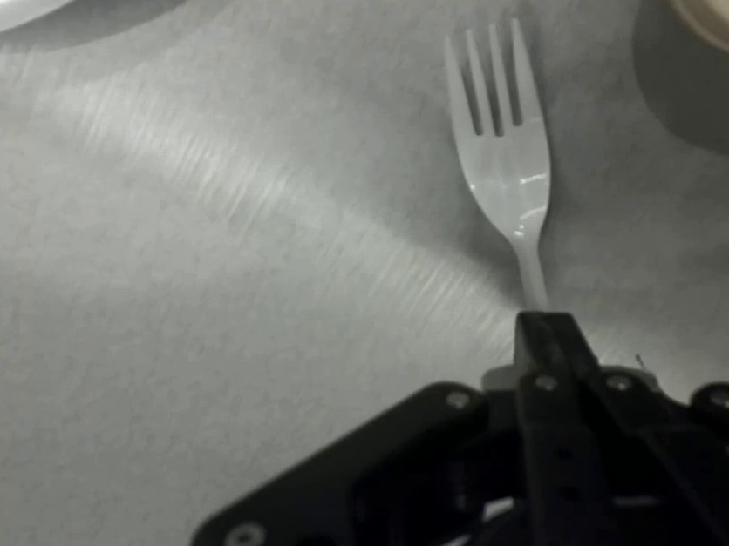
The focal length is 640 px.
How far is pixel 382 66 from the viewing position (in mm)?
165

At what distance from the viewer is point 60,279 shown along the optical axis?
0.199 m

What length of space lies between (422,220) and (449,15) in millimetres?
54

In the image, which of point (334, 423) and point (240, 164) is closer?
point (240, 164)

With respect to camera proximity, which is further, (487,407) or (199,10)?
(199,10)

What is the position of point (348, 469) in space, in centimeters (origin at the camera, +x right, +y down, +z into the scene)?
(-0.2, 3.1, 10.1)

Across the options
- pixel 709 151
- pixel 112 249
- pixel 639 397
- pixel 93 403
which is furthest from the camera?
pixel 93 403

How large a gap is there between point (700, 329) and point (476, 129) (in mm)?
90

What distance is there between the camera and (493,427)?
0.121 m

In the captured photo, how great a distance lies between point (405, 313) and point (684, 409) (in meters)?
0.088

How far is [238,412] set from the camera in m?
0.210

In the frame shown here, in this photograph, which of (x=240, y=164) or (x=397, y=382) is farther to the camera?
(x=397, y=382)

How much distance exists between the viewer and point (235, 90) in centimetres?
17.2

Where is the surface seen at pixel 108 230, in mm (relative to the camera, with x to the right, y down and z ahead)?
(-73, -12, 191)

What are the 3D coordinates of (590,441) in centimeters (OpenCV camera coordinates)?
(3.6, 2.7, 9.9)

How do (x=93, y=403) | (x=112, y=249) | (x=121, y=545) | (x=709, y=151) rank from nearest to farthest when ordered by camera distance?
(x=709, y=151), (x=112, y=249), (x=93, y=403), (x=121, y=545)

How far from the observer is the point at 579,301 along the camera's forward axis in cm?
18.2

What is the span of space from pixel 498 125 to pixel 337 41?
0.153 feet

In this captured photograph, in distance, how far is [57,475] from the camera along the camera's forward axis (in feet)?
0.747

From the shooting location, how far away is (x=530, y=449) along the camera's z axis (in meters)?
0.097

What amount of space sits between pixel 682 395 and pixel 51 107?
0.199 meters

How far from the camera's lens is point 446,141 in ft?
0.557

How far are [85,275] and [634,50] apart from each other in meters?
0.165
